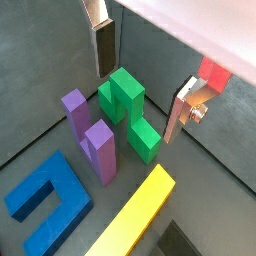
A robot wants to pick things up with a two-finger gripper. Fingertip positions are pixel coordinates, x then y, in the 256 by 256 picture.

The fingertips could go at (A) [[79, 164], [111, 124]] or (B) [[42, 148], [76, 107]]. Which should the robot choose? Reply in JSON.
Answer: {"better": "A", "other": "finger_hits_object"}

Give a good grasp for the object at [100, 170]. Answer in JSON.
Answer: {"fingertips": [[72, 154], [115, 123]]}

